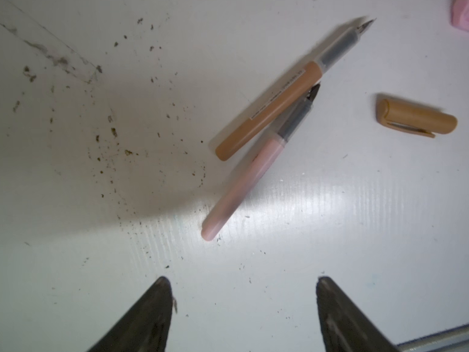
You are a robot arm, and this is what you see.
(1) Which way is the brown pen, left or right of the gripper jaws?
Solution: Hmm, right.
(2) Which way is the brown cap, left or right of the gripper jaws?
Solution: Hmm, right.
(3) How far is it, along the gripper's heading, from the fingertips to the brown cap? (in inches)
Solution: Around 3 inches forward.
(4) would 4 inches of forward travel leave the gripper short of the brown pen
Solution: no
